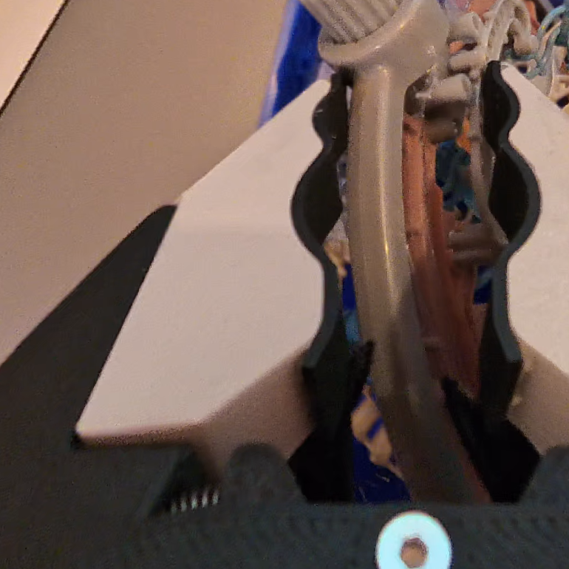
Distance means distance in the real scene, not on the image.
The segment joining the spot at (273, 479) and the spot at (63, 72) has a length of 26 cm.
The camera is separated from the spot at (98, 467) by 7 cm.
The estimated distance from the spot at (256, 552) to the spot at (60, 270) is 25 cm.
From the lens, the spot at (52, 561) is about 7 cm away.
